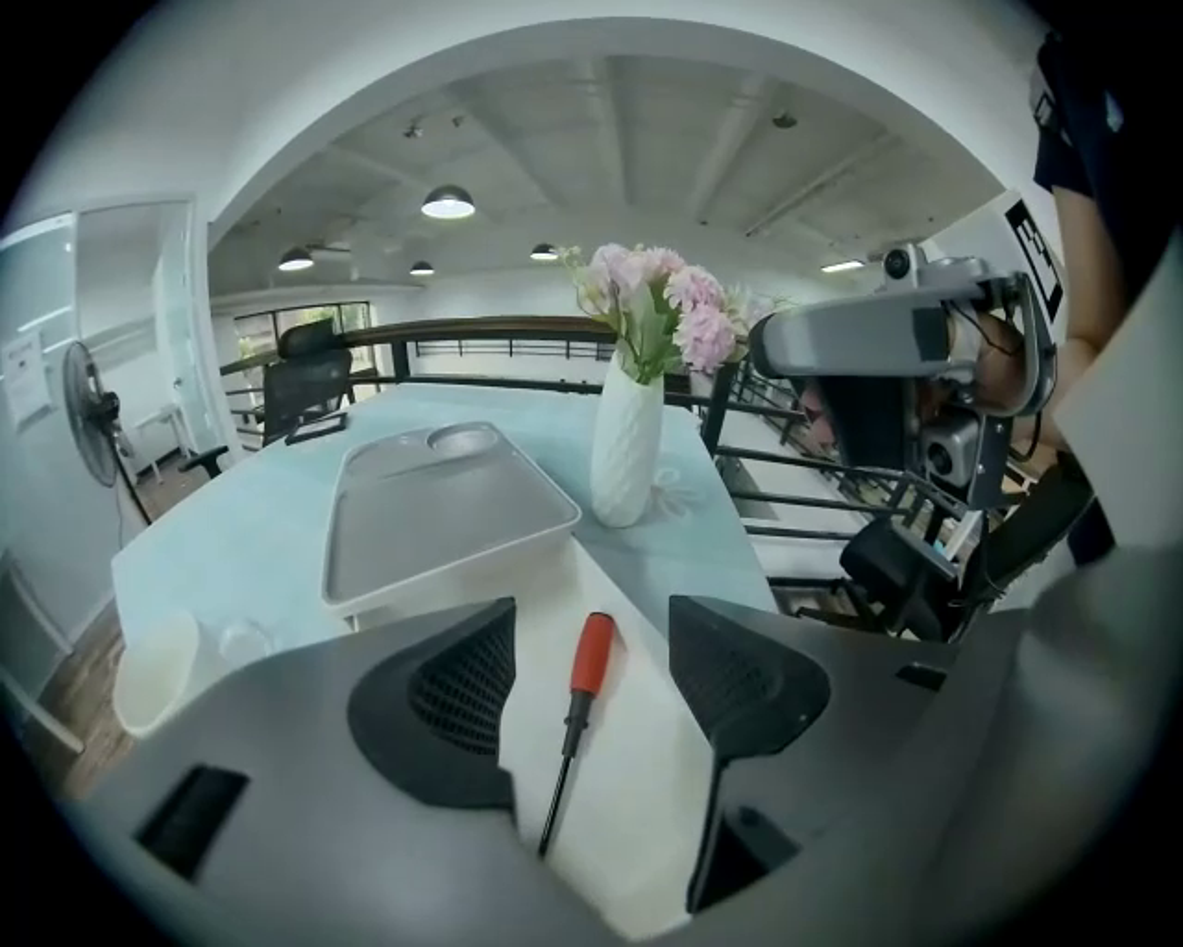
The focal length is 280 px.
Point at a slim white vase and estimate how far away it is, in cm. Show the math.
Location: (625, 442)
Endpoints: (594, 437), (658, 445)
Size in pixels = √((658 − 594)² + (445 − 437)²) = 64 px
Physical size ≈ 6.8 cm
Depth = focal length × physical size / size in pixels = 280 × 6.8 / 64 = 29.8 cm
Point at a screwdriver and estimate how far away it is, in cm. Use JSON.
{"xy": [597, 633], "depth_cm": 18.8}
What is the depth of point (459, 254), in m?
4.68
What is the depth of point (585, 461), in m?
0.49
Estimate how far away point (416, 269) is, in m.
4.71
